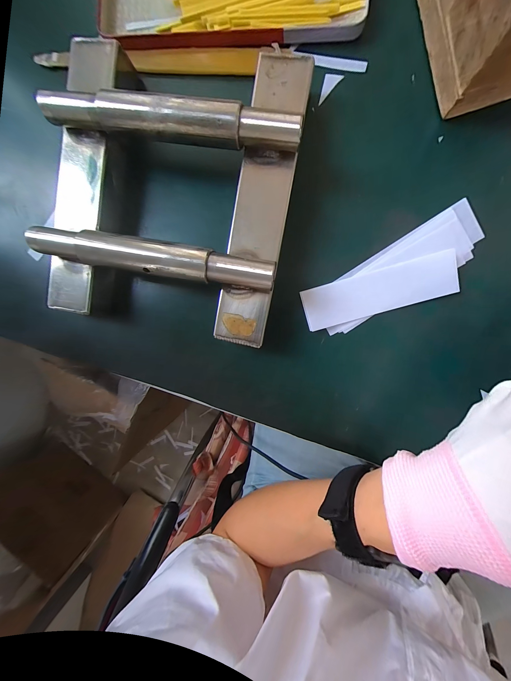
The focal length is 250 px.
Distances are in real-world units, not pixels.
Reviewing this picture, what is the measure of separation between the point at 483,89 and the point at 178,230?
241 millimetres

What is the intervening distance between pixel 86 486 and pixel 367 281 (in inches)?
43.30

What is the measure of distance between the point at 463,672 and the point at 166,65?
0.50 m

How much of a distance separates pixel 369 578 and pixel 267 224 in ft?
1.18

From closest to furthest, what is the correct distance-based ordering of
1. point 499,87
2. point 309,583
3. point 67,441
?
point 499,87
point 309,583
point 67,441

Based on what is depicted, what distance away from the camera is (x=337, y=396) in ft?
0.69

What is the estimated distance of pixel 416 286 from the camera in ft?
0.61

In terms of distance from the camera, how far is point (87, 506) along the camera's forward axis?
0.85 metres

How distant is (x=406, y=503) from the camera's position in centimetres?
13.7

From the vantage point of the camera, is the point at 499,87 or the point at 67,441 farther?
the point at 67,441

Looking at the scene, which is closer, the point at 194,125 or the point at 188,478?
the point at 194,125

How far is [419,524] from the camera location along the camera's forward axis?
0.13m

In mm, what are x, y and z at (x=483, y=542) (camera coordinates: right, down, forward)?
(101, 90, 110)

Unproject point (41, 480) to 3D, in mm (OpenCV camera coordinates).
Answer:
(-658, 430, 760)

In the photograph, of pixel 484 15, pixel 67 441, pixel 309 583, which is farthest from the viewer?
pixel 67 441

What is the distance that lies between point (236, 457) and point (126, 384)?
0.30 metres

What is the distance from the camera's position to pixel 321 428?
21.1 cm

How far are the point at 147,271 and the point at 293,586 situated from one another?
27.9 centimetres

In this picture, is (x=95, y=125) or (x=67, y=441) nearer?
(x=95, y=125)

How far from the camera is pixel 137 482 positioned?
97.0cm

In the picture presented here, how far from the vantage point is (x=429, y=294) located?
187 mm

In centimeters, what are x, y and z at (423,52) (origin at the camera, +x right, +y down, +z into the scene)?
(11.9, -20.5, 17.5)

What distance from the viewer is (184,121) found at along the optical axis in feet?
0.52
